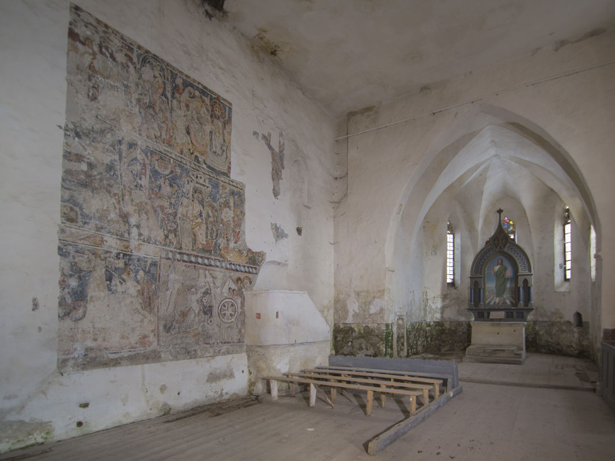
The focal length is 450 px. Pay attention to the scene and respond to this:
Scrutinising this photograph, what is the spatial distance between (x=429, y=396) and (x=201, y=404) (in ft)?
10.0

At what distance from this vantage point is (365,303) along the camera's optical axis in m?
9.28

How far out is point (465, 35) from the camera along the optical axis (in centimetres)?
745

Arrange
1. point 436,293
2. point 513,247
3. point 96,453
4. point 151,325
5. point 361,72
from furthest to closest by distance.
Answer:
point 436,293 > point 513,247 > point 361,72 > point 151,325 > point 96,453

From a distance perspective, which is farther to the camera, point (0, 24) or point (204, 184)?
point (204, 184)

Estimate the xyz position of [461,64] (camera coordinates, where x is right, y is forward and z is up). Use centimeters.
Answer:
(287, 833, 310)

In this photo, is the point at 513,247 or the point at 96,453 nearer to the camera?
the point at 96,453

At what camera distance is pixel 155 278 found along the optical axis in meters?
5.22

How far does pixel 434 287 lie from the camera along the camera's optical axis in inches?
569

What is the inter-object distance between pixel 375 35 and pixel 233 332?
17.5ft

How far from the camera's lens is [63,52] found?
14.8 ft

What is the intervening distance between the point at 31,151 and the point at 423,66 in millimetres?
6817

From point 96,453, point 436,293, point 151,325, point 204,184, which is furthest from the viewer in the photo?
point 436,293

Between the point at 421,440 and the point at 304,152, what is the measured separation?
604 cm

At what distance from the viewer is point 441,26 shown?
7224mm

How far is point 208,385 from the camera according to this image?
5.78 m

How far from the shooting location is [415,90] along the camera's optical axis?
30.4ft

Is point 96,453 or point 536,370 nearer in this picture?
point 96,453

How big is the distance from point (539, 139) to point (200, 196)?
7429 millimetres

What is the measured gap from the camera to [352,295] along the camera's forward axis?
947 centimetres

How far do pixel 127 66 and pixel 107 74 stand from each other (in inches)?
13.3

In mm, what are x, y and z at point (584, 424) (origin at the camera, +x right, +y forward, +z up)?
(3034, 4901, -2127)

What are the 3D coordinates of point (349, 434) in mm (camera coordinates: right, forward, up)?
(411, 4350, -1995)
